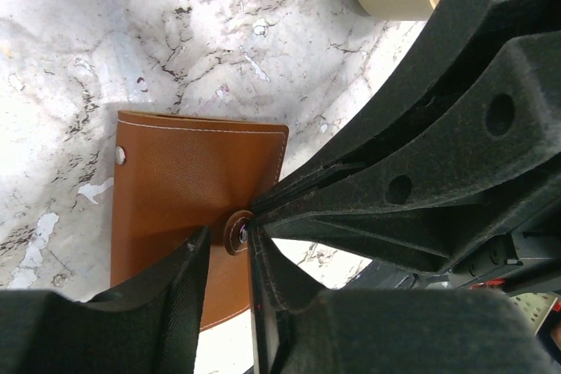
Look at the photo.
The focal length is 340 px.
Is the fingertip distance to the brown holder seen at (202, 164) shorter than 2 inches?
yes
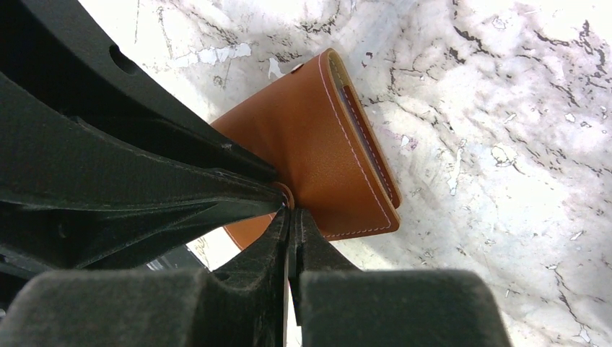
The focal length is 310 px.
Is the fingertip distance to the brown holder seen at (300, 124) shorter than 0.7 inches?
no
